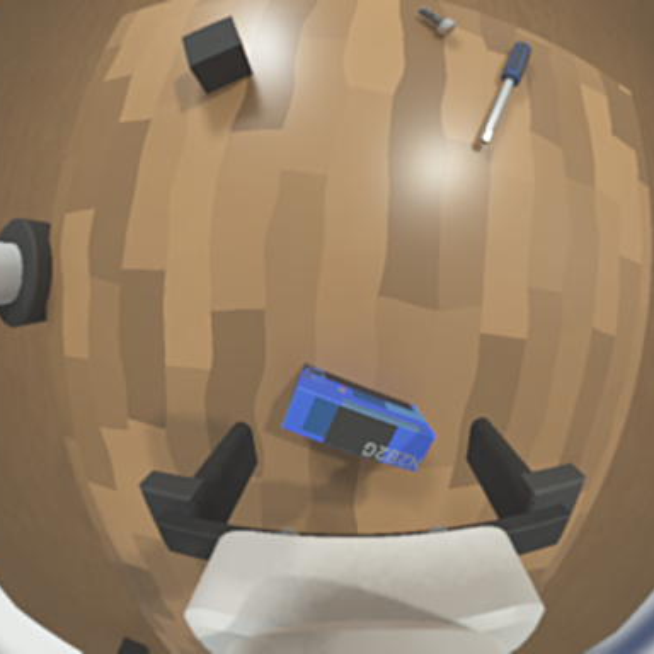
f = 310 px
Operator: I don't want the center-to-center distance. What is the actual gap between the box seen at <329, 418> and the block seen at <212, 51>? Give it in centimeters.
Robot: 19.4 cm
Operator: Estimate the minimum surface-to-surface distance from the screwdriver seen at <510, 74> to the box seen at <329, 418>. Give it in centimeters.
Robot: 17.4 cm
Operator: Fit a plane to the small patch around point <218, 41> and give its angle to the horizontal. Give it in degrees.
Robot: 1°
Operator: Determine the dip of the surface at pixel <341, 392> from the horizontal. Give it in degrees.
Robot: 90°
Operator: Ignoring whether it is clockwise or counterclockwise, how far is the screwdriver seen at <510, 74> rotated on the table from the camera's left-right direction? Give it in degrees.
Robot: 64°
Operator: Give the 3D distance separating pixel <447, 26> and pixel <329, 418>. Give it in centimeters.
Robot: 27.3 cm
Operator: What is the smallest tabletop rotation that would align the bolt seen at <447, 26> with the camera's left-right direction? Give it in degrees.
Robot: 45°
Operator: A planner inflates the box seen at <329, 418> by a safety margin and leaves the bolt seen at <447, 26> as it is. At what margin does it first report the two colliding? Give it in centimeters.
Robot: 25.8 cm
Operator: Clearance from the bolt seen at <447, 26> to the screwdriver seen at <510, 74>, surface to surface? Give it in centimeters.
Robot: 4.6 cm
